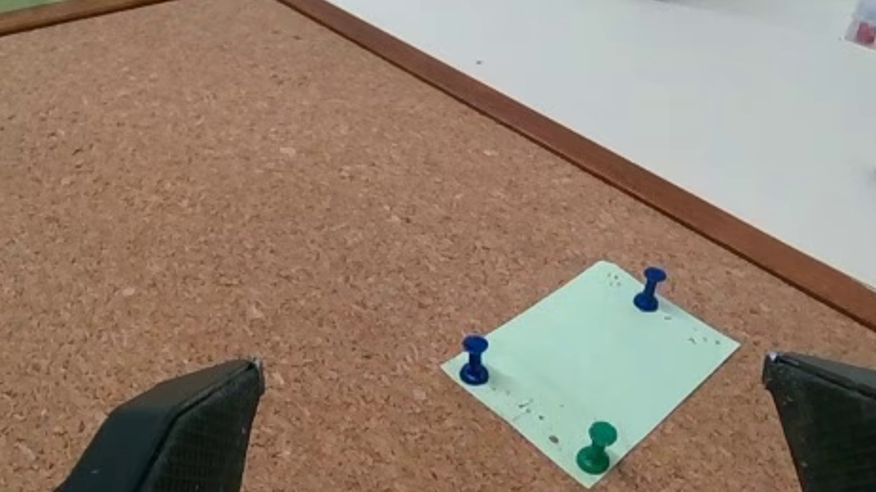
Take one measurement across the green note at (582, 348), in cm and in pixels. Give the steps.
Physical size ≈ 5.0 cm
Edges: (538, 304), (659, 424)
Size in pixels = √((659 - 538)² + (424 - 304)²) = 170 px
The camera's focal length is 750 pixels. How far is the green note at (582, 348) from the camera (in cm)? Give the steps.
Depth = focal length · physical size / size in pixels = 750 · 5.0 / 170 = 22.1 cm
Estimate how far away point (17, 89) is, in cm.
27.8
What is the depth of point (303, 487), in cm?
16.6
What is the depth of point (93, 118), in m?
0.27
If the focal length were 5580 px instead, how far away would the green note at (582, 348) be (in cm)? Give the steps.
Depth = focal length · physical size / size in pixels = 5580 · 5.0 / 170 = 164.1 cm
